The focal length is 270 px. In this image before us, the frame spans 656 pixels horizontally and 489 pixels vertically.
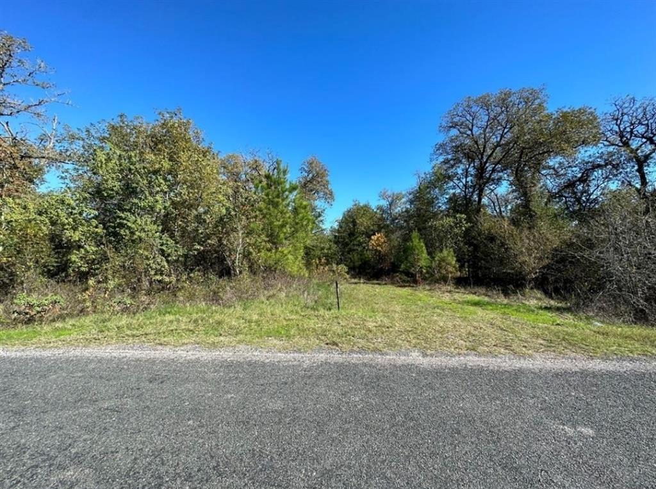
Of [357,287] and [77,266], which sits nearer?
[77,266]

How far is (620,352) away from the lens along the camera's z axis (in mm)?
3689

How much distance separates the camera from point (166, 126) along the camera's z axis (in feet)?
38.3

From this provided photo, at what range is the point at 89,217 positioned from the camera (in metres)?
8.06

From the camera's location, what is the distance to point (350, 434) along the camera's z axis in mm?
2059

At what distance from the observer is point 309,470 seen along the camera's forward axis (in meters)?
1.72

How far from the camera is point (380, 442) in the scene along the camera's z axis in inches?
77.6

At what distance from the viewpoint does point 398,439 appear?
1995mm

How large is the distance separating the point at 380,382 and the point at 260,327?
2.85 metres

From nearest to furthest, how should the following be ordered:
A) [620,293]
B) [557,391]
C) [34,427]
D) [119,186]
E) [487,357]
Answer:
[34,427] → [557,391] → [487,357] → [620,293] → [119,186]

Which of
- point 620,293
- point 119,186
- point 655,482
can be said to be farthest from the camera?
point 119,186

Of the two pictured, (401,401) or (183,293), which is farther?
(183,293)

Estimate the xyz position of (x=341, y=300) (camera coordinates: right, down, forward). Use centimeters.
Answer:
(42, 180, 855)

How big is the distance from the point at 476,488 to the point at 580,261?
12.4 metres

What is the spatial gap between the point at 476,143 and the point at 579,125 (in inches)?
204

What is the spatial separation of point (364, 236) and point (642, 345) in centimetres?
2085

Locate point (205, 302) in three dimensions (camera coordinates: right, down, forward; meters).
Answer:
(-3.28, 1.57, 7.20)

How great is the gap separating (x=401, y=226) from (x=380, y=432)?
22.8 meters

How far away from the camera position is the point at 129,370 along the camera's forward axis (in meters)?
3.26

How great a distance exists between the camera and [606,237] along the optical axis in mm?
7621

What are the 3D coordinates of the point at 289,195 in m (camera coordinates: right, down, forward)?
(-1.50, -1.89, 10.38)

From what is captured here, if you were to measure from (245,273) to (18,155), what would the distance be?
842cm

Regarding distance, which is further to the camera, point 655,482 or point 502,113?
point 502,113
